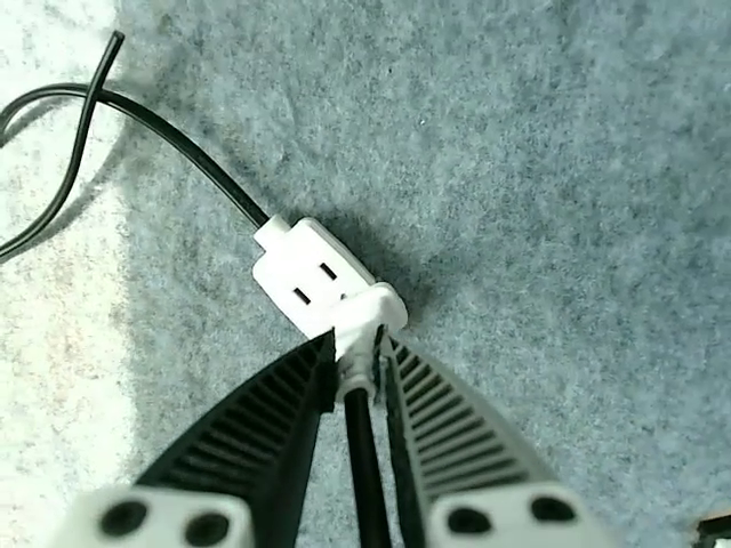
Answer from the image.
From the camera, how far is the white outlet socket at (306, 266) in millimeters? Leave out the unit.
168
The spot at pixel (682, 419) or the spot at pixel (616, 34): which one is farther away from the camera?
spot at pixel (682, 419)
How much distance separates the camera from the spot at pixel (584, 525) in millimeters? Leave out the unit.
71
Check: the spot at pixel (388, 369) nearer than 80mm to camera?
No
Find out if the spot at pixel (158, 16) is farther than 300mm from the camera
No
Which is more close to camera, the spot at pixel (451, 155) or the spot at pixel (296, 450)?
spot at pixel (296, 450)
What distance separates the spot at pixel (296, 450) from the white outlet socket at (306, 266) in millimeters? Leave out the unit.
78
